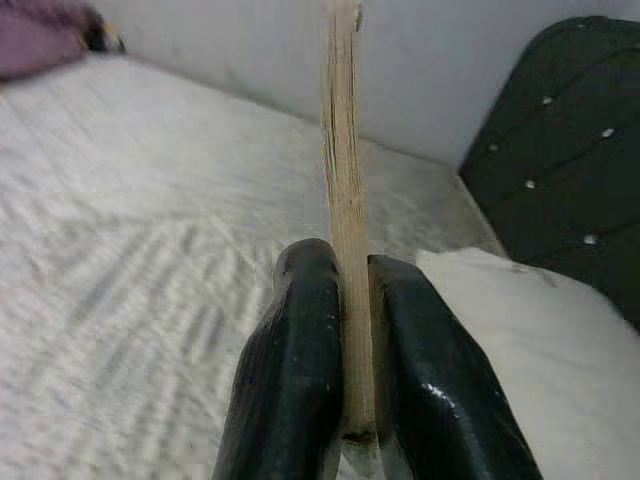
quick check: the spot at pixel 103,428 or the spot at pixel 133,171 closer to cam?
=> the spot at pixel 103,428
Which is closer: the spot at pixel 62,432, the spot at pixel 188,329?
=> the spot at pixel 62,432
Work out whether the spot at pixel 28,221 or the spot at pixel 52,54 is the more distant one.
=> the spot at pixel 52,54
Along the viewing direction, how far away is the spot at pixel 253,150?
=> 41.9 inches
